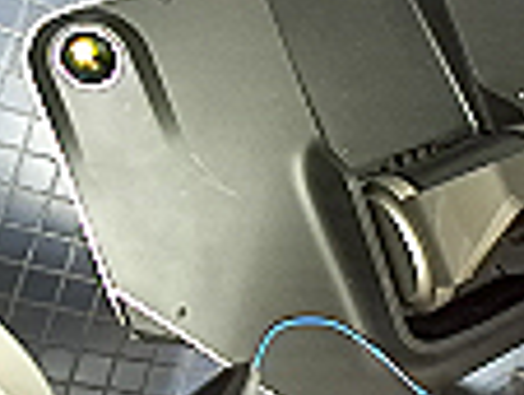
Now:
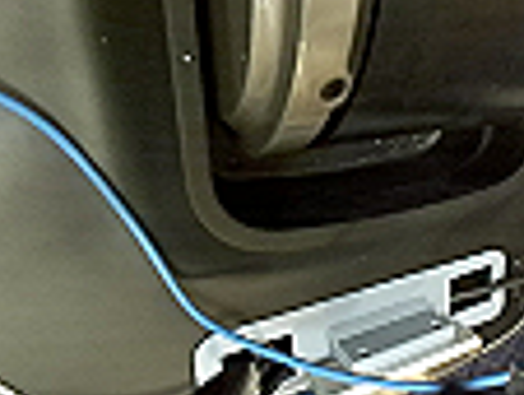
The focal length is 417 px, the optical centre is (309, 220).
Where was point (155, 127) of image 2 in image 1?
[379, 308]
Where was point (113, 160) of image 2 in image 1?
[366, 326]
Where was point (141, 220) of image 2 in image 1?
[381, 349]
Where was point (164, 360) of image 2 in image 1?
out of view
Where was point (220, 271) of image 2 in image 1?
[418, 365]
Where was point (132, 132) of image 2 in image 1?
[371, 312]
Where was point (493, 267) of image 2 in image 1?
out of view
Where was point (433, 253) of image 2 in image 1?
out of view
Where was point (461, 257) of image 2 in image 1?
out of view
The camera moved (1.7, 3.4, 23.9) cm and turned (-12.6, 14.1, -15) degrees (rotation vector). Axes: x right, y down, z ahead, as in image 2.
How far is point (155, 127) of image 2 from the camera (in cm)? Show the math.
Same point in image 1: (379, 308)
Lens distortion: small
Without the rotation = (379, 308) rotated by (12.6, -14.1, 15) degrees = (263, 217)
Disparity in x = 263 - 155 = 108 px
Pixels from centre = 263 - 309 = -46 px
Depth = (focal length · move right - pixels from centre · move ahead) / disparity = (417 · 1.7 - (-46) · 23.9) / 108 = (708.9 - (-1099.4)) / 108 = 1808.3 / 108 = 16.7 cm
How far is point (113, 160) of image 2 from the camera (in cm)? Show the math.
Same point in image 1: (366, 326)
Lens distortion: small
Without the rotation = (366, 326) rotated by (12.6, -14.1, 15) degrees = (247, 230)
Disparity in x = 247 - 113 = 134 px
Pixels from centre = 247 - 309 = -62 px
Depth = (focal length · move right - pixels from centre · move ahead) / disparity = (417 · 1.7 - (-62) · 23.9) / 134 = (708.9 - (-1481.8)) / 134 = 2190.7 / 134 = 16.3 cm
